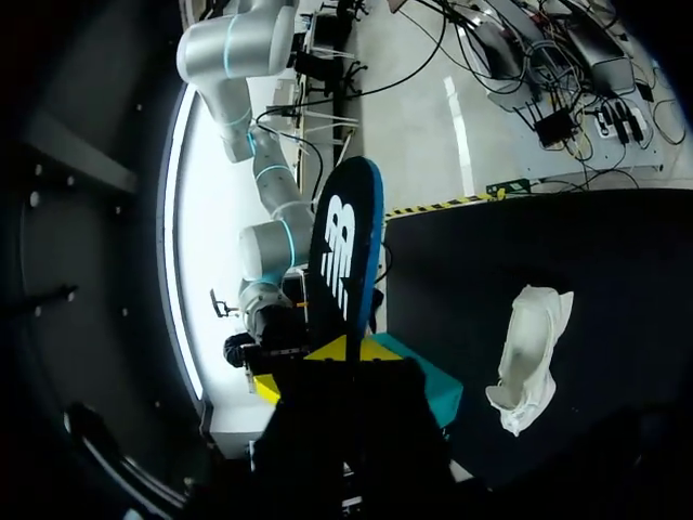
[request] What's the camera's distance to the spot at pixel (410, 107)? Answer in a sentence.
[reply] The camera is separated from the spot at pixel (410, 107) by 167.6 centimeters.
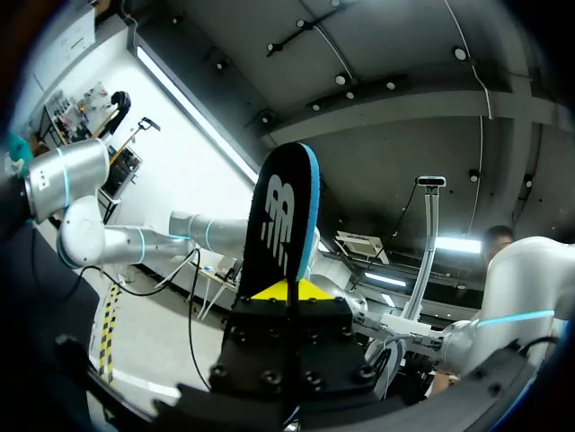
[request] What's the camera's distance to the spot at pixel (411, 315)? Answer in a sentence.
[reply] The camera is separated from the spot at pixel (411, 315) by 46.5 centimeters.
